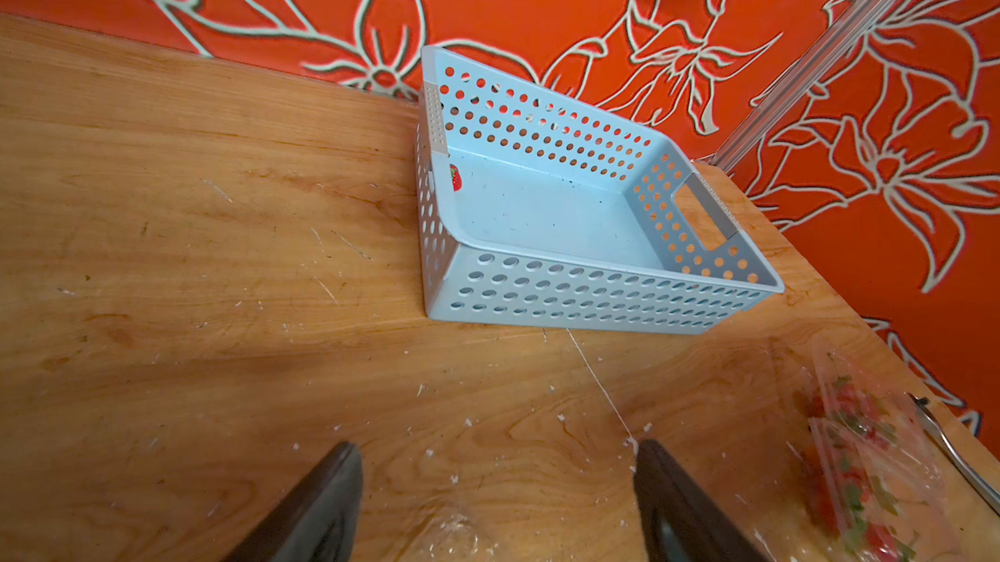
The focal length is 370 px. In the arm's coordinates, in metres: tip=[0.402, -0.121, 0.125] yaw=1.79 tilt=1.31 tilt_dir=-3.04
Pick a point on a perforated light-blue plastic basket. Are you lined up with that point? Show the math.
Perforated light-blue plastic basket: at (559, 238)
Where the gripper would land if lowered straight down: (404, 545)
Offset right in the image: about 0.106 m
Offset up in the image: about 0.226 m
Image right, in the arm's axes = (cos(yaw), sin(yaw)) = (cos(1.79), sin(1.79)) = (-0.217, 0.976)
Image up, in the arm's axes = (-sin(yaw), cos(yaw)) = (-0.976, -0.217)
Move = offset right * image right + offset up * image up = 0.106 * (-0.217, 0.976) + 0.226 * (-0.976, -0.217) = (-0.244, 0.054) m
New position = tip + move = (0.402, -0.121) + (-0.244, 0.054) = (0.158, -0.067) m
Length of the move = sqrt((-0.244)^2 + 0.054^2) = 0.250 m
Lined up (within 0.02 m)? 0.250 >= 0.02, so no
